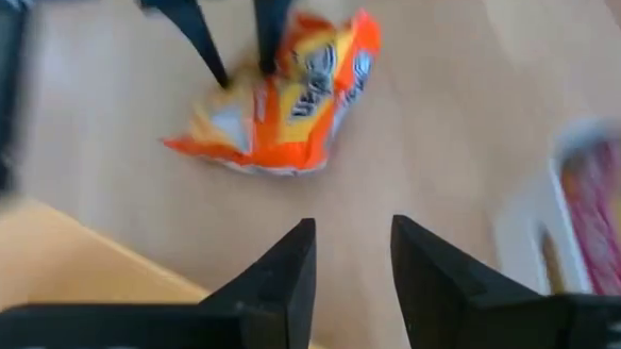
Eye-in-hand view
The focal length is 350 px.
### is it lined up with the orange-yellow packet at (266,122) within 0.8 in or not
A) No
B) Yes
A

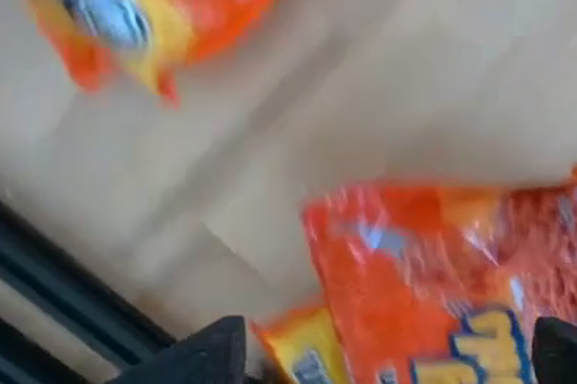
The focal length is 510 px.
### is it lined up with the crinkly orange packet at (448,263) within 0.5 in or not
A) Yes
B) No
B

